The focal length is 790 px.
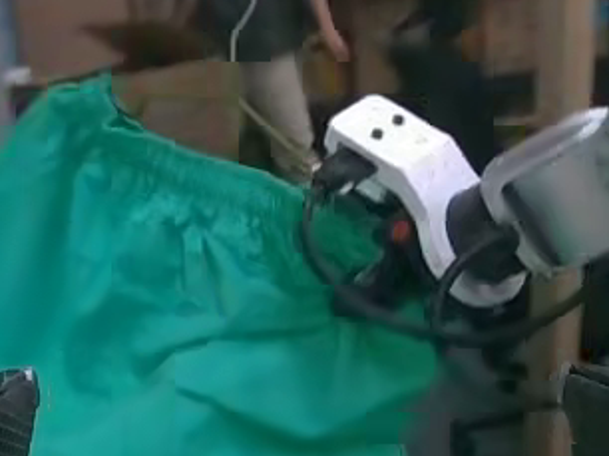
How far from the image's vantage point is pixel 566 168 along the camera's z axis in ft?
1.158

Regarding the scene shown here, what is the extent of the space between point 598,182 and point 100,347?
0.286 meters

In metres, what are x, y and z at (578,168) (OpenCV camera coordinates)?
(0.116, -0.024, 0.350)

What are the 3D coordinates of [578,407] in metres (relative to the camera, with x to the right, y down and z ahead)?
(0.036, 0.024, 0.105)

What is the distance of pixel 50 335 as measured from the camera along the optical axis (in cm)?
46.3

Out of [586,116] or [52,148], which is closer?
[586,116]

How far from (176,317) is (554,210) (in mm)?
220

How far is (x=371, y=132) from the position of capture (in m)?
0.425

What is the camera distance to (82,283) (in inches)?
18.25

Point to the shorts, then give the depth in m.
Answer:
(142, 379), 0.453 m

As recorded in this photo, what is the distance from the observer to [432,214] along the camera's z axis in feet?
1.326

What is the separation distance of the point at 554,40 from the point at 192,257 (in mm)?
274

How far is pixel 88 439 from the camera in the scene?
42.4 centimetres

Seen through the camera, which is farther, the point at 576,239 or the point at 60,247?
the point at 60,247

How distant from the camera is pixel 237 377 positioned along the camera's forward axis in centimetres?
43.7

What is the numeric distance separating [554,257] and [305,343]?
146 mm

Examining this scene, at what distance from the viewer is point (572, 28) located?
527 mm

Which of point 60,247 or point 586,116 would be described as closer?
point 586,116
